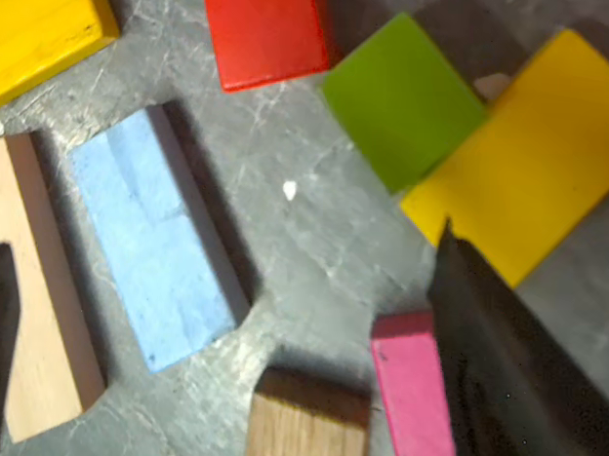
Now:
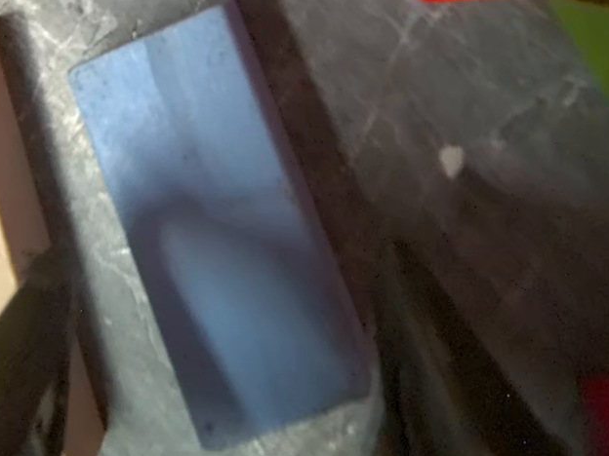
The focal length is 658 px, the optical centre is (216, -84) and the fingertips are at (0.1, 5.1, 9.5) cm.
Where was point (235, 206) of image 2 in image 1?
[159, 225]
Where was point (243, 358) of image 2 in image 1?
[169, 316]
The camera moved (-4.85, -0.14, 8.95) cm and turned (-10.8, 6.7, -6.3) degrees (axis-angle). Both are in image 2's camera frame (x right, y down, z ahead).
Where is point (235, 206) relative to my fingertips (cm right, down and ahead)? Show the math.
Same point in image 1: (159, 225)
Lens distortion: small
Without the rotation = (159, 225) rotated by (10.8, -6.7, 6.3) degrees = (61, 77)
Shift in x = 61 - 235 = -174 px
Pixels from centre = 61 - 216 = -155 px
Depth = (focal length × move right - pixels from centre × move ahead) / shift = (658 × (-4.85) - (-155) × 8.95) / (-174) = (-3191.3 - (-1387.25)) / (-174) = -1804.05 / (-174) = 10.4 cm
Right of the camera ≈ 0.3 cm
Down from the camera ≈ 4.2 cm
Offset = (right, down, depth) - fingertips = (0.3, 4.2, 10.4) - (0.1, 5.1, 9.5) = (0.2, -0.9, 0.9) cm
Is that point where the fingertips would close? maybe
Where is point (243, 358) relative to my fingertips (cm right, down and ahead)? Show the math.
Same point in image 1: (169, 316)
Lens distortion: small
Without the rotation = (169, 316) rotated by (10.8, -6.7, 6.3) degrees = (64, 157)
Shift in y = 157 - 358 = -201 px
Pixels from centre = 157 - (-84) = 241 px
Depth = (focal length × move down - pixels from centre × move ahead) / shift = (658 × (-0.14) - 241 × 8.95) / (-201) = (-92.12 - 2156.95) / (-201) = -2249.07 / (-201) = 11.2 cm
Right of the camera ≈ 0.5 cm
Down from the camera ≈ 7.0 cm
Offset = (right, down, depth) - fingertips = (0.5, 7.0, 11.2) - (0.1, 5.1, 9.5) = (0.4, 1.9, 1.7) cm
Is that point where the fingertips would close? no
